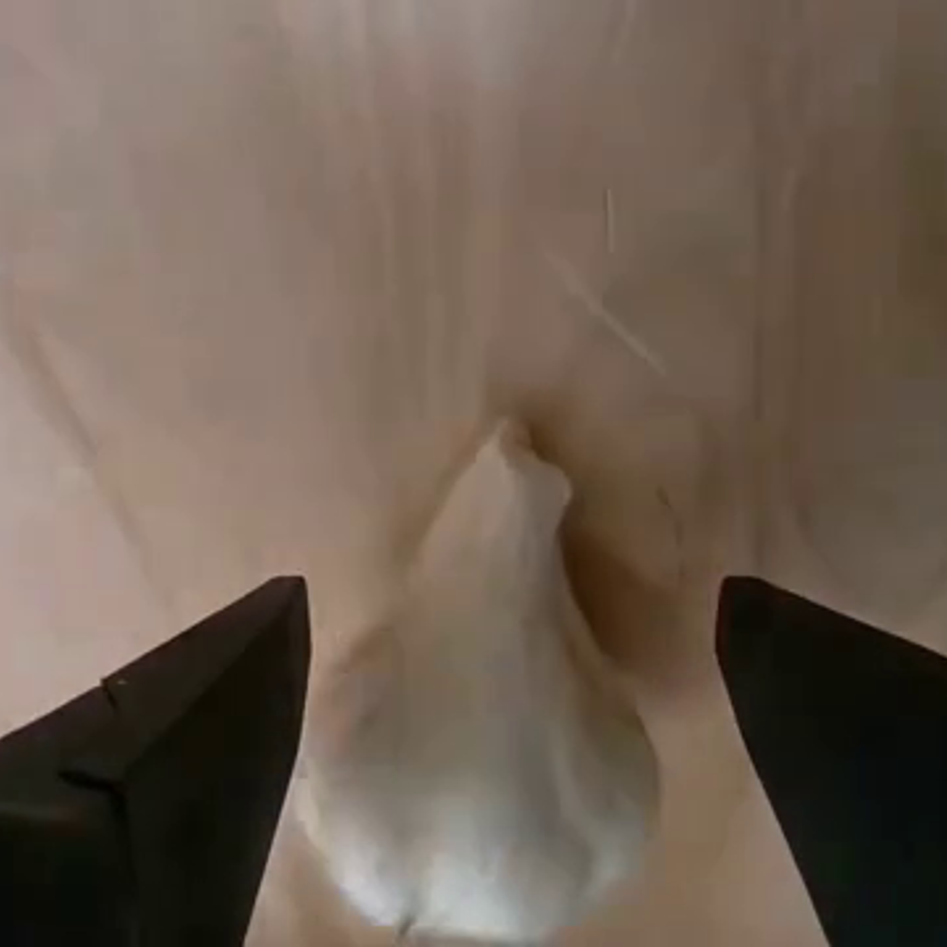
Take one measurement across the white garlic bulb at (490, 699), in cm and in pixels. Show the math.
Physical span ≈ 4.5 cm
Endpoints: (371, 625), (658, 805)
Span in the image = √((658 - 371)² + (805 - 625)²) = 339 px
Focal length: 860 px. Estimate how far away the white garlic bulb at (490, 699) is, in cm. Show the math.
Distance from the camera = focal length · physical span / span in the image = 860 · 4.5 / 339 = 11.4 cm
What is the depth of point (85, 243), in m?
0.107
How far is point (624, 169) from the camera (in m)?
0.089
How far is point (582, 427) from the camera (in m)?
0.110
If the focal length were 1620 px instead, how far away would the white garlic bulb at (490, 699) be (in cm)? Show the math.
Distance from the camera = focal length · physical span / span in the image = 1620 · 4.5 / 339 = 21.5 cm
